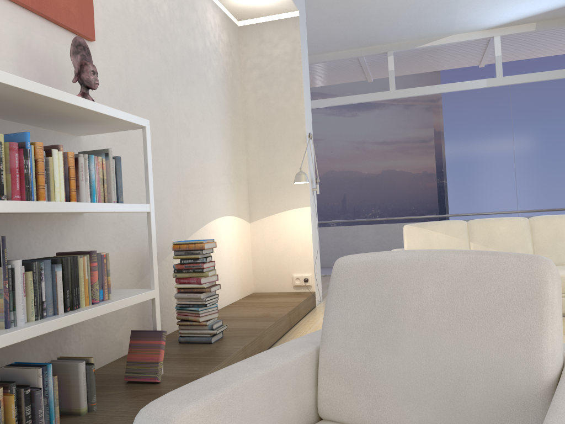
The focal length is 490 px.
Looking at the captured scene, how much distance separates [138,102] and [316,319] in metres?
2.54

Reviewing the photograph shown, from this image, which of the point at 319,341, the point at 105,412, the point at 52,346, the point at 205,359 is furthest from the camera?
the point at 205,359

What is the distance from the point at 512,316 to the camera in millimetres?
1189

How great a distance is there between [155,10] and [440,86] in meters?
4.98

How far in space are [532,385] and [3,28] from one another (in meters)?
2.60

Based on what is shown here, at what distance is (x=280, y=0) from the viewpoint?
16.6 feet

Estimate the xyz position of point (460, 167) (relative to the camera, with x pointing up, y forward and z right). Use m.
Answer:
(0.68, 7.36, 2.68)

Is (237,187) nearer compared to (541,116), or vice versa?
(237,187)

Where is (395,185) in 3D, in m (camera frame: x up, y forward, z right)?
(0.74, 13.61, 3.14)

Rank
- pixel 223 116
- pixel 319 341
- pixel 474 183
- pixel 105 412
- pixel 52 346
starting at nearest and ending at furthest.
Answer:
pixel 319 341
pixel 105 412
pixel 52 346
pixel 223 116
pixel 474 183

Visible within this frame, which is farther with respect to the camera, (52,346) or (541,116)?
(541,116)

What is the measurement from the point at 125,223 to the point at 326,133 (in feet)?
32.9

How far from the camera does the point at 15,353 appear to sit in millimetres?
2296

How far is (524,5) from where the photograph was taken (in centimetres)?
642

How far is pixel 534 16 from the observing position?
6.80m

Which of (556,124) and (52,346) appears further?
(556,124)

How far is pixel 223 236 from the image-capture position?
4.78 metres

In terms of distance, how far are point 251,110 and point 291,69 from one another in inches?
24.9

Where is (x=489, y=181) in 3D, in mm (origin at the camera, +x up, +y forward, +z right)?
(446, 7250, 3062)

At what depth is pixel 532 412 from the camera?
1.11 metres

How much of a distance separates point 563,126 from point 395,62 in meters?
2.79

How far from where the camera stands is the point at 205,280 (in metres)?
3.34

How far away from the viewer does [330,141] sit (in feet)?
42.0
